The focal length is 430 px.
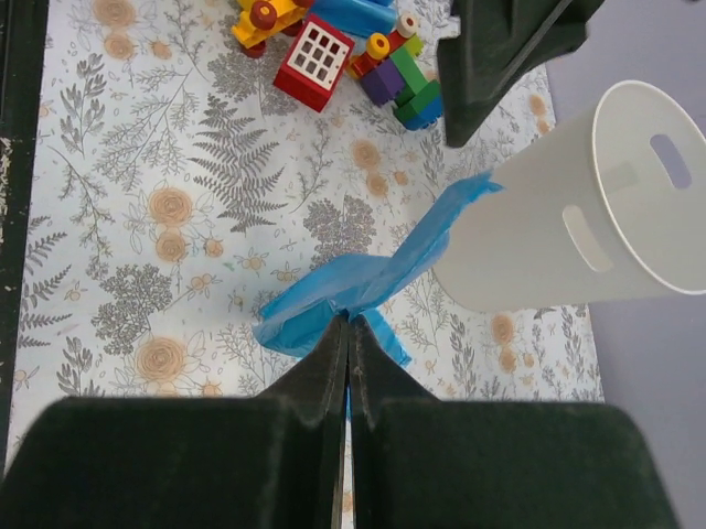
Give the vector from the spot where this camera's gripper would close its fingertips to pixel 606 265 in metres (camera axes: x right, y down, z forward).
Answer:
(0.204, -0.023, 0.195)

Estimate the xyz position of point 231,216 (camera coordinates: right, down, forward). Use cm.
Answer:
(-12.6, -5.4, 44.6)

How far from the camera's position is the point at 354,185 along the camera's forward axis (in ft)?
1.70

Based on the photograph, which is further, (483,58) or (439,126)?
(439,126)

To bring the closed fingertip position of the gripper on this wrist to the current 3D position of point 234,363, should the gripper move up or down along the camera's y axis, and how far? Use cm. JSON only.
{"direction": "down", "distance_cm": 7.1}

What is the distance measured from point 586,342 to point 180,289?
0.56m

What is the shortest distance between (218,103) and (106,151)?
127mm

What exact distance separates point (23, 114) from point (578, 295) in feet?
1.76

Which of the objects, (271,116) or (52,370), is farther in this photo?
(271,116)

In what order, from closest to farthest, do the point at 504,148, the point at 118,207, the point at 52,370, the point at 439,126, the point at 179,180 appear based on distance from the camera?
the point at 52,370, the point at 118,207, the point at 179,180, the point at 439,126, the point at 504,148

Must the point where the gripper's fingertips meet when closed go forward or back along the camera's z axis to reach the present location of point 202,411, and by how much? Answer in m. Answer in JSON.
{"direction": "back", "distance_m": 0.116}

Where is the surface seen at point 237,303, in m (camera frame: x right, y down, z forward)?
(-0.115, 0.034, 0.430)

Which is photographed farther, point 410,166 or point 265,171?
point 410,166

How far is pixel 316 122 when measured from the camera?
0.51 m

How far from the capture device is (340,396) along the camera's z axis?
0.08 meters

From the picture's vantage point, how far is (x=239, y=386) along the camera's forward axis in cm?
41.4

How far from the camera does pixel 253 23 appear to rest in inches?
17.77

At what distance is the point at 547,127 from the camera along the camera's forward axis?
705mm

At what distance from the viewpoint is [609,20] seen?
0.65 metres

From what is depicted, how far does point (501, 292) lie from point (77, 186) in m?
0.43

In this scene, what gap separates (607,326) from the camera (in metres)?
0.64

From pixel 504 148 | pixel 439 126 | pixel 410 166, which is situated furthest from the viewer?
pixel 504 148

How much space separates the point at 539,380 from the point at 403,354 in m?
0.22

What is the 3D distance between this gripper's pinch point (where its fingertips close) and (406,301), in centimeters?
37.1

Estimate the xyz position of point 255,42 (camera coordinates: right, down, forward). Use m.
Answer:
(-0.110, -0.254, 0.481)

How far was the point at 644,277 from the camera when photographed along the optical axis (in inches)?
13.03

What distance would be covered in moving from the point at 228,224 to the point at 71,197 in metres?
0.14
